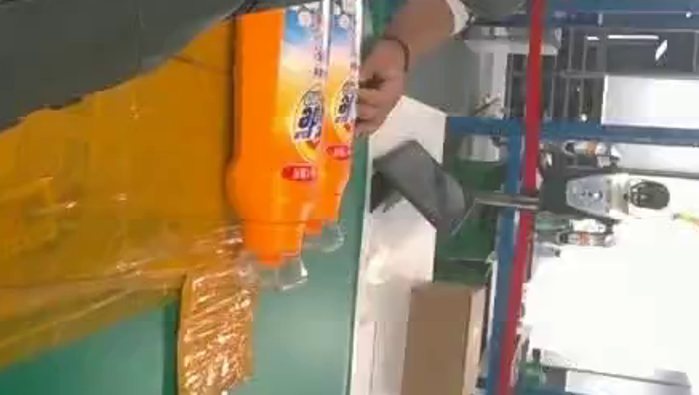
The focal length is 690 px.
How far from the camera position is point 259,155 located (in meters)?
0.515

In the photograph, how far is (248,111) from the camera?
51.3 centimetres

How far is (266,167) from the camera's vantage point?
0.516 metres

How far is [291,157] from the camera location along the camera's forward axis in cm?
51.9

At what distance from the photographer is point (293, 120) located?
0.519m

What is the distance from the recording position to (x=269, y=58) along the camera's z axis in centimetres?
50.4

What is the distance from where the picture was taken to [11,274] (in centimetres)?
36.1

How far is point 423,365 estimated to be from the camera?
46.92 inches
